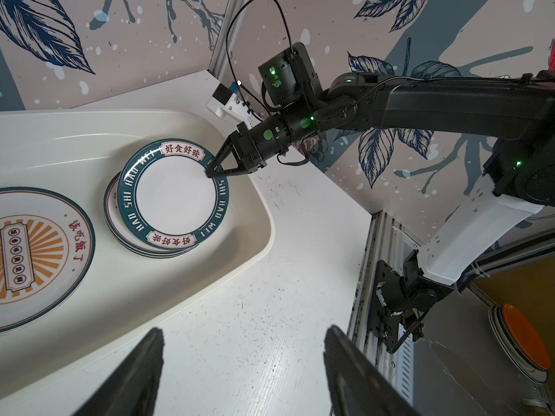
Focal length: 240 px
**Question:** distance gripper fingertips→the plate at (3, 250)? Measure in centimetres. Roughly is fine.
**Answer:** Approx. 36 centimetres.

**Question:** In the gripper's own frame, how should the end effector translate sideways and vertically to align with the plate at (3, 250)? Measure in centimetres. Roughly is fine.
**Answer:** Left: 30 centimetres and down: 10 centimetres.

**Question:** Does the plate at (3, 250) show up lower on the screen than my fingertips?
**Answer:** No.

